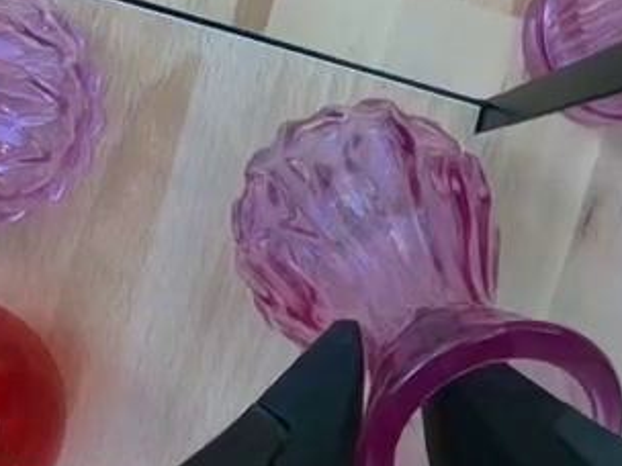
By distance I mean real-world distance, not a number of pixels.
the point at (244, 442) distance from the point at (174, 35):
15 cm.
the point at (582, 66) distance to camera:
14 cm.
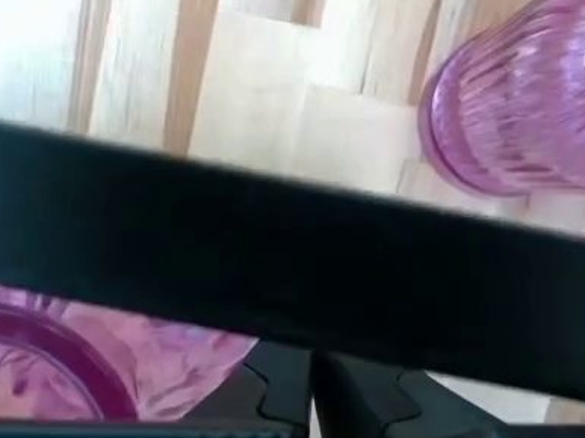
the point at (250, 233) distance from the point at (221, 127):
18 cm.
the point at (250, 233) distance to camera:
4 cm.
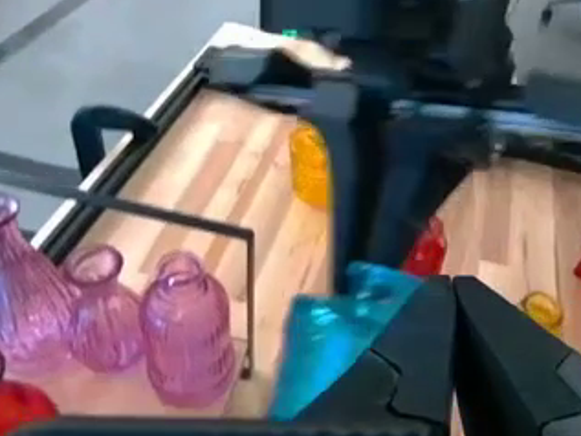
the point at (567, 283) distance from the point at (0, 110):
207 cm.
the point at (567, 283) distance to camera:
62 cm.
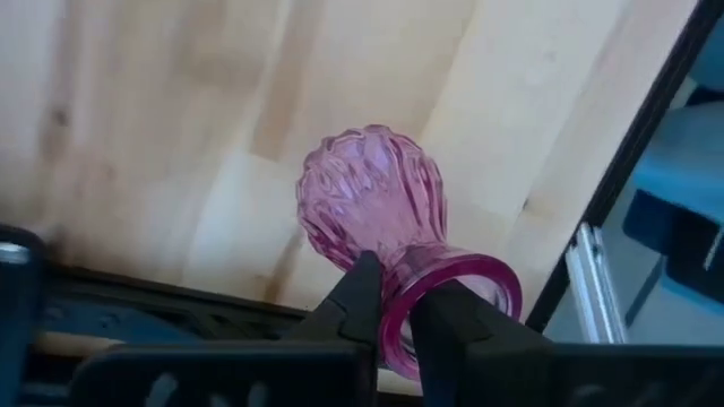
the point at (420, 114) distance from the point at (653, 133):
17 cm.
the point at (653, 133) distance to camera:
25 cm.
